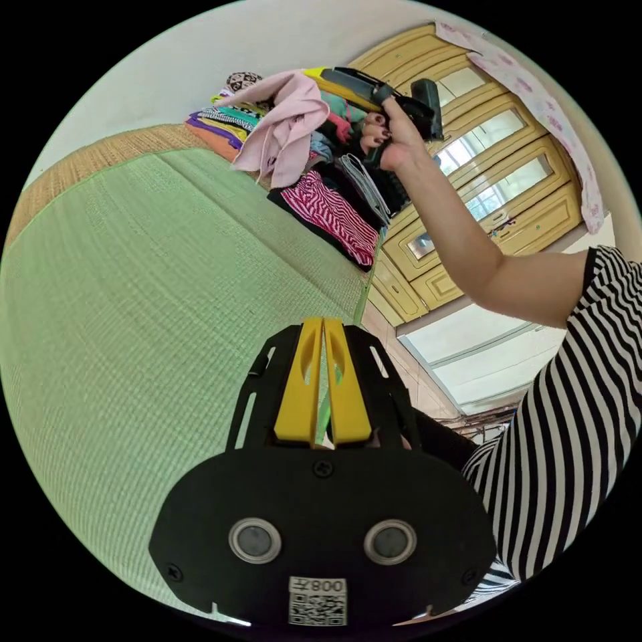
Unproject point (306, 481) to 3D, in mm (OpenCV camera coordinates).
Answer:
(-5, 44, 43)

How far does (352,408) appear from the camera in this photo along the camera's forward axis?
0.07m

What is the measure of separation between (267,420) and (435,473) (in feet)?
0.20

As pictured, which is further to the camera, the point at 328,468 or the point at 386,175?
the point at 386,175

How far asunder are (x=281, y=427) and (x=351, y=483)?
3.3 cm

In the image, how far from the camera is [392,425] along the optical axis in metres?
0.06

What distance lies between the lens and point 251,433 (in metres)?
0.06

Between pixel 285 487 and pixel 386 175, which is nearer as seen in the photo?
pixel 285 487

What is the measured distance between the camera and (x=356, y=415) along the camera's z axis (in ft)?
0.22

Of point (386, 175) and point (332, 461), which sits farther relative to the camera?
point (386, 175)

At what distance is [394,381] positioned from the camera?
80 mm

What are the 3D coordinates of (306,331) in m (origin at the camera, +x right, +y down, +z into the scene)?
(-0.010, 0.002, 0.108)

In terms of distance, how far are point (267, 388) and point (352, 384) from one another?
3.7 cm

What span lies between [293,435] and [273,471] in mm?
17

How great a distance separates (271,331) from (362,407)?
21.0 cm

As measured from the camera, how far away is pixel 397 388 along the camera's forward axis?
7.7 cm

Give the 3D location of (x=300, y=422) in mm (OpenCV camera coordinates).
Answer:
(-9, 36, 65)

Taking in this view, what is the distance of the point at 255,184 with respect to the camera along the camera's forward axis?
1.291ft

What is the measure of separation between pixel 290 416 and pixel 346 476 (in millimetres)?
31

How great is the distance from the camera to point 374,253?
0.57 meters

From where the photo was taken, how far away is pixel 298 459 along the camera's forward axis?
0.160 ft
